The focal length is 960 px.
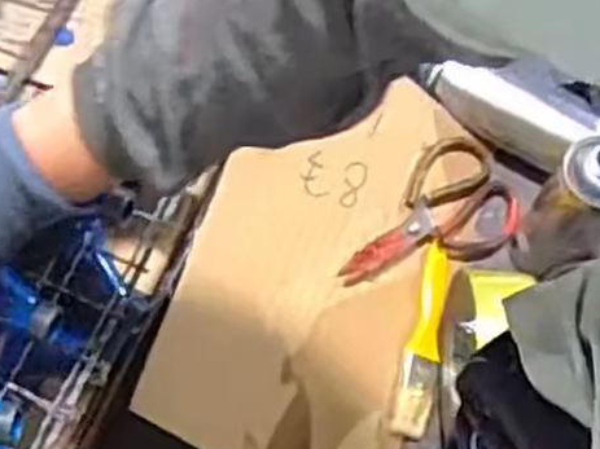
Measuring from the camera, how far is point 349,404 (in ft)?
2.650

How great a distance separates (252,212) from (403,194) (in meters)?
0.155

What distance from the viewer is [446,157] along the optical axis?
0.873 metres

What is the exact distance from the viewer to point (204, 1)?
0.424 metres

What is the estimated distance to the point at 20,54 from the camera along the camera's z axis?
574 millimetres

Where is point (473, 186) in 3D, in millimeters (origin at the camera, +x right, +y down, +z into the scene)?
(154, -33, 878)

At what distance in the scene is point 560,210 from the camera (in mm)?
811

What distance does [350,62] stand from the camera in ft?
1.421

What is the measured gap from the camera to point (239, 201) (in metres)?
0.747

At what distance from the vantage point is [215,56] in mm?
428

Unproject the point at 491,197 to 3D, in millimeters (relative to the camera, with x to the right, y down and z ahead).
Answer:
(174, -24, 902)

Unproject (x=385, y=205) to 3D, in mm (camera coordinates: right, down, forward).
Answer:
(72, -16, 831)

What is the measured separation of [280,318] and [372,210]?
0.133 metres

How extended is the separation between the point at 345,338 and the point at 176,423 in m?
0.162

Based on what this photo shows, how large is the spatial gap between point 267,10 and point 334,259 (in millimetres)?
401

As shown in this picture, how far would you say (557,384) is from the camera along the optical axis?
18.27 inches

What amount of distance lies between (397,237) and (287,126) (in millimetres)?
368
